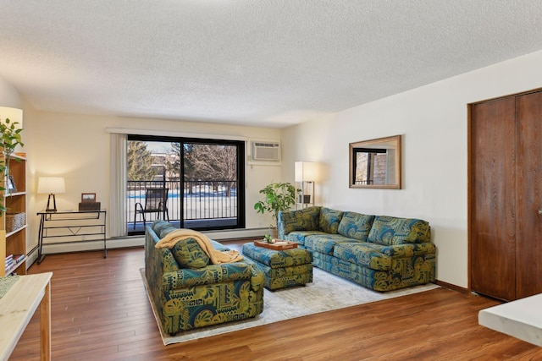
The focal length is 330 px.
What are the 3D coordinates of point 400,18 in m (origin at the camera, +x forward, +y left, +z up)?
(2.45, -0.96, 1.20)

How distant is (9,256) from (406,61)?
4440 mm

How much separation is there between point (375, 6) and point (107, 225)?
571cm

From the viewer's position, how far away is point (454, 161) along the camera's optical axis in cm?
382

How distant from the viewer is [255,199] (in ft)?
24.3

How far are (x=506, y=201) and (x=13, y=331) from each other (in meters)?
4.01

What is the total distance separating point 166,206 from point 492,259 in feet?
18.1

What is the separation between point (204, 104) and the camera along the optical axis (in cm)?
515

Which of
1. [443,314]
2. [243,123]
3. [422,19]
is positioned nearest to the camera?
[422,19]

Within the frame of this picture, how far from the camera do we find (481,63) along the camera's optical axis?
3402 millimetres

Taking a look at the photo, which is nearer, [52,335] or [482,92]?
[52,335]

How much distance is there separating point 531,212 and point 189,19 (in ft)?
11.6

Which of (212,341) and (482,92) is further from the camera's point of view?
(482,92)

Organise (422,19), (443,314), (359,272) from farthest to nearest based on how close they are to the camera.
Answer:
1. (359,272)
2. (443,314)
3. (422,19)

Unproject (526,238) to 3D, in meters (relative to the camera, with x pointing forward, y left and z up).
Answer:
(3.21, -2.49, -0.57)

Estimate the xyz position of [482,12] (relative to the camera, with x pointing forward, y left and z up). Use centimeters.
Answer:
(236, -151, 120)

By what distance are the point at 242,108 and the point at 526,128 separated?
378cm

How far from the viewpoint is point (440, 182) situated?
397cm

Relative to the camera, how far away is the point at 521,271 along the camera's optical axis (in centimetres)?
323

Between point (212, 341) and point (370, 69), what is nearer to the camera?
point (212, 341)

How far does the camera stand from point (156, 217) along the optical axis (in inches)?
266

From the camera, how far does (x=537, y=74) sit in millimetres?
3092

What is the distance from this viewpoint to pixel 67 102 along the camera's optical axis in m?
5.03
